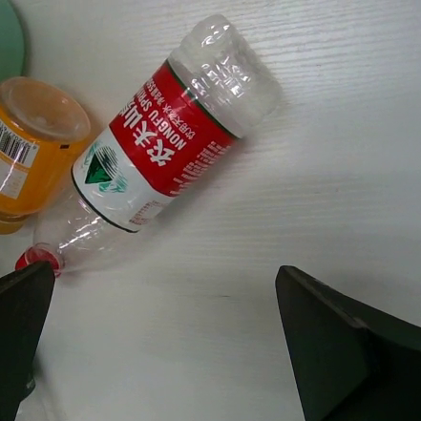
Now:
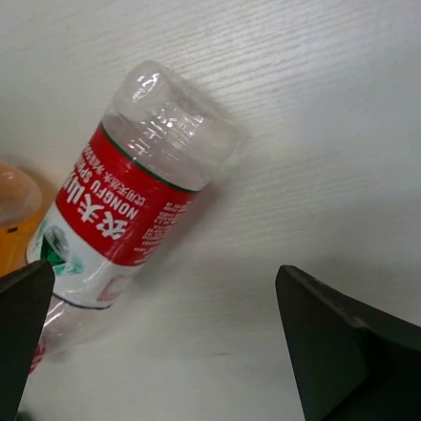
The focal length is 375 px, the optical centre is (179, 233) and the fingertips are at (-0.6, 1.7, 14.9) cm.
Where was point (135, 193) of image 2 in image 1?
[187, 126]
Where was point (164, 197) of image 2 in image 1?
[210, 135]
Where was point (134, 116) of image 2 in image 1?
[200, 59]
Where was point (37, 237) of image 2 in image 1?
[86, 156]
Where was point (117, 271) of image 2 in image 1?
[154, 197]
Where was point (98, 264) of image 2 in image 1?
[140, 187]
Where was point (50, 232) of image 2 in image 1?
[101, 152]
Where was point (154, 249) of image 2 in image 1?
[188, 185]
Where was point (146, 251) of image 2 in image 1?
[182, 184]
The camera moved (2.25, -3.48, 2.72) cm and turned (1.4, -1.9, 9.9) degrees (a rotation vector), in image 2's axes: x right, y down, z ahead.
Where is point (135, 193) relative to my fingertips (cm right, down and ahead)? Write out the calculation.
Same point in image 1: (187, 126)
Lens distortion: small
With the camera's turn undone = (187, 126) rotated by (-1.4, 1.9, -9.9) degrees = (182, 135)
Shift in y = 135 − 193 = -58 px
Pixels from centre = 135 − 233 = -98 px
Depth = (focal length × move down − pixels from centre × move ahead) / shift = (375 × (-3.48) − (-98) × 2.72) / (-58) = (-1305 − (-266.56)) / (-58) = -1038.44 / (-58) = 17.9 cm
Right of the camera = (x − centre x) × depth / focal length = (135 − 179) × 17.9 / 375 = -2.1 cm
Down from the camera = (y − centre y) × depth / focal length = (193 − 233) × 17.9 / 375 = -1.9 cm
Offset = (right, down, depth) − fingertips = (-2.1, -1.9, 17.9) − (-0.6, 1.7, 14.9) = (-1.5, -3.6, 3.0) cm
Between the fingers? no
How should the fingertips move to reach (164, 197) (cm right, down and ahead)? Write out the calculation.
Same point in image 1: (210, 135)
Lens distortion: small
With the camera's turn undone = (210, 135) rotated by (-1.4, 1.9, -9.9) degrees = (206, 140)
Shift in y = 140 − 197 = -57 px
Pixels from centre = 140 − 233 = -93 px
Depth = (focal length × move down − pixels from centre × move ahead) / shift = (375 × (-3.48) − (-93) × 2.72) / (-57) = (-1305 − (-252.96)) / (-57) = -1052.04 / (-57) = 18.5 cm
Right of the camera = (x − centre x) × depth / focal length = (164 − 179) × 18.5 / 375 = -0.7 cm
Down from the camera = (y − centre y) × depth / focal length = (197 − 233) × 18.5 / 375 = -1.8 cm
Offset = (right, down, depth) − fingertips = (-0.7, -1.8, 18.5) − (-0.6, 1.7, 14.9) = (-0.1, -3.5, 3.6) cm
Between the fingers? no
